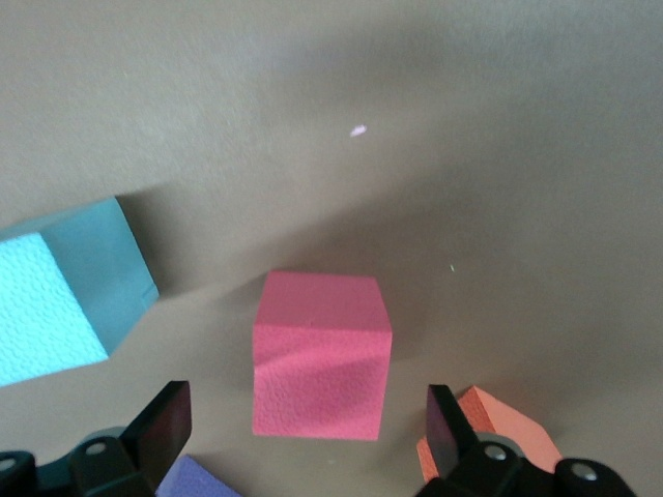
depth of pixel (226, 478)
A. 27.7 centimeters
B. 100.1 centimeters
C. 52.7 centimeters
A. 27.7 centimeters
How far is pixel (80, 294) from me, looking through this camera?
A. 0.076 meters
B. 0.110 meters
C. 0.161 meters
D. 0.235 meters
C. 0.161 meters
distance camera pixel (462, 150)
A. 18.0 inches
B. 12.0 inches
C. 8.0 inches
C. 8.0 inches
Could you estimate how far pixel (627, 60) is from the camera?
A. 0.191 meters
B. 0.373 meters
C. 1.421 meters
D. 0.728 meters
A. 0.191 meters
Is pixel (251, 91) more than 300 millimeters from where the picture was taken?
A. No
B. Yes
A. No
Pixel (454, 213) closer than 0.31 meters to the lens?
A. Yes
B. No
A. Yes
